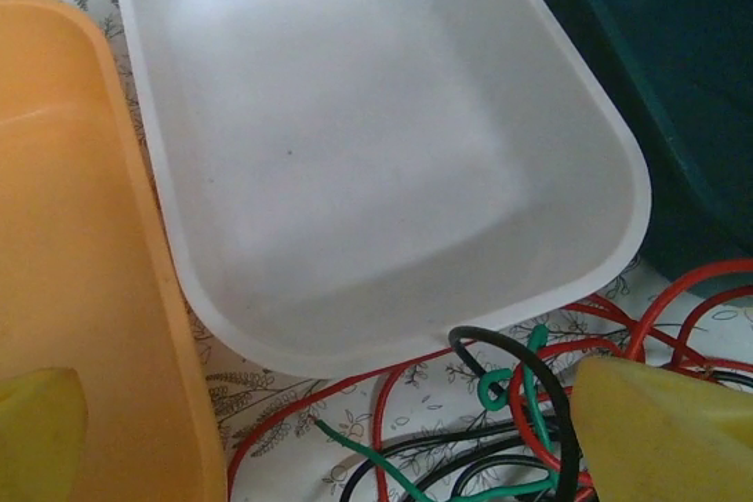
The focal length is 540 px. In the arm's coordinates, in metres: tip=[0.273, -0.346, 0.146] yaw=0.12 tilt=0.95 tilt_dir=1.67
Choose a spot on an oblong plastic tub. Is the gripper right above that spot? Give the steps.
Oblong plastic tub: at (22, 261)
Going straight down, the gripper lands at: (320, 442)
Offset right in the image ≈ -0.130 m
Offset up in the image ≈ 0.073 m
Image right, in the arm's axes = (cos(yaw), sin(yaw)) = (cos(0.12), sin(0.12)) = (0.993, 0.120)
Image up, in the arm's axes = (-sin(yaw), cos(yaw)) = (-0.120, 0.993)
Move = offset right × image right + offset up × image up = -0.130 × (0.993, 0.120) + 0.073 × (-0.120, 0.993) = (-0.138, 0.057) m
New position = tip + move = (0.273, -0.346) + (-0.138, 0.057) = (0.135, -0.289) m
Distance to move = √((-0.138)² + 0.057²) = 0.149 m
Lined up (within 0.02 m)? 0.149 ≥ 0.02, so no
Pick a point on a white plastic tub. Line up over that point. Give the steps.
White plastic tub: at (392, 159)
Going straight down, the gripper lands at: (320, 442)
Offset right in the image ≈ 0.036 m
Offset up in the image ≈ 0.123 m
Image right, in the arm's axes = (cos(yaw), sin(yaw)) = (cos(0.12), sin(0.12)) = (0.993, 0.120)
Image up, in the arm's axes = (-sin(yaw), cos(yaw)) = (-0.120, 0.993)
Move = offset right × image right + offset up × image up = 0.036 × (0.993, 0.120) + 0.123 × (-0.120, 0.993) = (0.021, 0.126) m
New position = tip + move = (0.273, -0.346) + (0.021, 0.126) = (0.294, -0.220) m
Distance to move = √(0.021² + 0.126²) = 0.128 m
Lined up before moving (within 0.02 m)? 0.128 ≥ 0.02, so no
